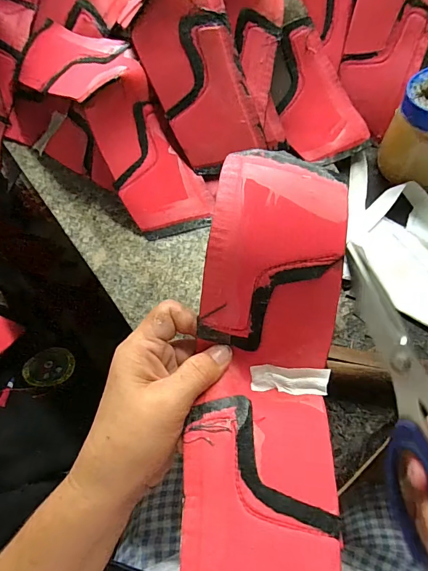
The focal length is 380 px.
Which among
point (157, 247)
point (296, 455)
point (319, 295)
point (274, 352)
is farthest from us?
point (157, 247)

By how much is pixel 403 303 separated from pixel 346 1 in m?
0.312

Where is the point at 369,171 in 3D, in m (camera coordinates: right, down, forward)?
(0.170, -0.124, 0.413)

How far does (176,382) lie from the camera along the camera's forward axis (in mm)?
225

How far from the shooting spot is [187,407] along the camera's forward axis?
224 mm

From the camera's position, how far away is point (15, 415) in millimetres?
492

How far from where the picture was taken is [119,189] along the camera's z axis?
35.3cm

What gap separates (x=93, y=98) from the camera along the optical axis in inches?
12.77

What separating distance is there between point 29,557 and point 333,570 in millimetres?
167

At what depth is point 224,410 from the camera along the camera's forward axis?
0.226 meters

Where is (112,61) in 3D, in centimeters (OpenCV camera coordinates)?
(-9.0, -19.7, 33.7)

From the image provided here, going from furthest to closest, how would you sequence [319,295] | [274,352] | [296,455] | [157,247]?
1. [157,247]
2. [274,352]
3. [319,295]
4. [296,455]

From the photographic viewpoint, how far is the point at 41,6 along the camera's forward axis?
40.4 centimetres

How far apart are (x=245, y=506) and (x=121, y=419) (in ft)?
0.265

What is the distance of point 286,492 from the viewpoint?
0.190 metres

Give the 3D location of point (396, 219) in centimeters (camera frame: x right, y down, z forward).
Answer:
(18.5, -6.7, 38.3)

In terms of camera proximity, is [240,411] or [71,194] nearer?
[240,411]

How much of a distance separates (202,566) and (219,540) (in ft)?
0.044

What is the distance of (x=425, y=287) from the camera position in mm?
351

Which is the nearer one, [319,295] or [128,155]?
[319,295]

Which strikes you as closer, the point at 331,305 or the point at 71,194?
the point at 331,305

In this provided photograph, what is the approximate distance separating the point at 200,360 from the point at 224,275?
2.18 inches

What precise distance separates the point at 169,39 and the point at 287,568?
0.384m
